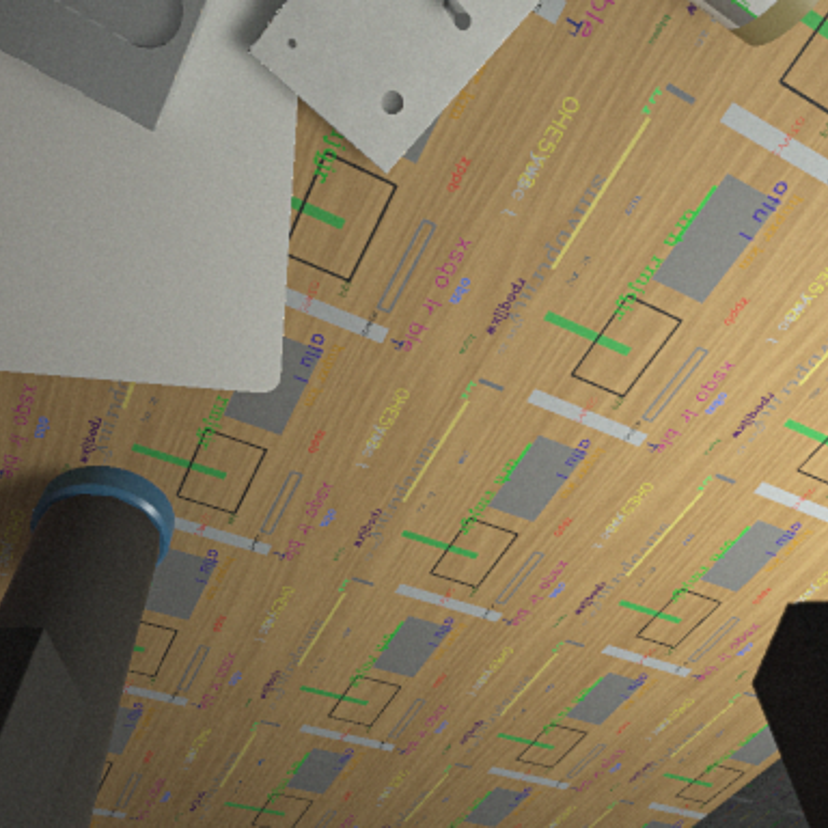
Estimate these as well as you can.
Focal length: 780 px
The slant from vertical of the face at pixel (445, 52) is 90 degrees.
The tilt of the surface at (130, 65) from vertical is 90 degrees.
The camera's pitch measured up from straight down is 35 degrees.
